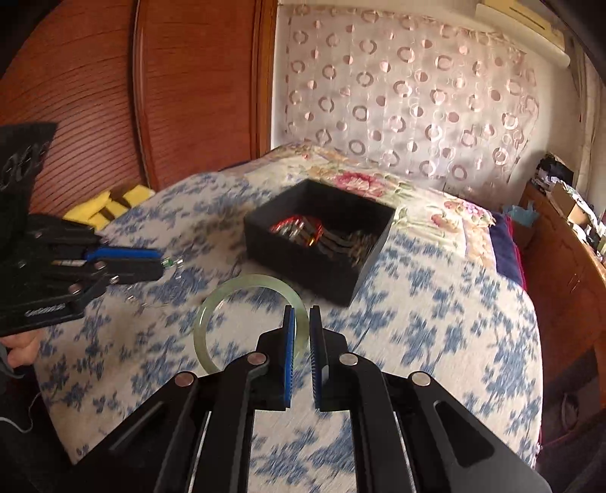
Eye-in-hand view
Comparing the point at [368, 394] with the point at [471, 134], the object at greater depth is the point at [471, 134].
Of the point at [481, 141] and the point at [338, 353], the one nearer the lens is the point at [338, 353].
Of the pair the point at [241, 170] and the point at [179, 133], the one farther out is the point at [241, 170].
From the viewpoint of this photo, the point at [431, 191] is 112.3 centimeters away.
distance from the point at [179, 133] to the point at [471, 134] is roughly 200.9 centimeters
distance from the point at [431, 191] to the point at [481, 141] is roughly 93.0 centimeters
